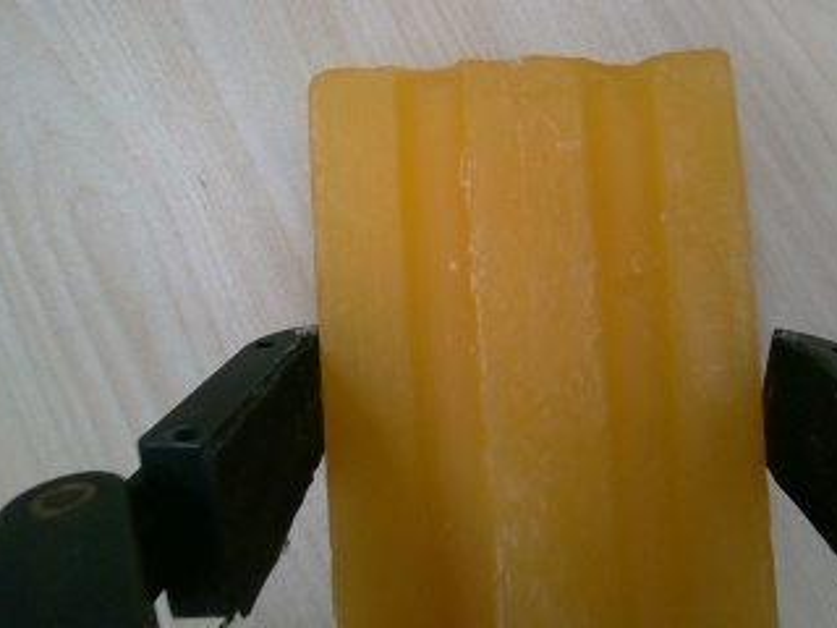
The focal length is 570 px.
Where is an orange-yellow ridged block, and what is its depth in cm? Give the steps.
Pixel: (542, 359)
Edges: (322, 359), (755, 336)
Apparent span = √((755 - 322)² + (359 - 336)²) = 434 px
True span ≈ 6.2 cm
Depth = focal length × true span / apparent span = 570 × 6.2 / 434 = 8.1 cm
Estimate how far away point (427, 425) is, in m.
0.079
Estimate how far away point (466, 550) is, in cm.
7.7
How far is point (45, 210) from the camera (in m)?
0.119
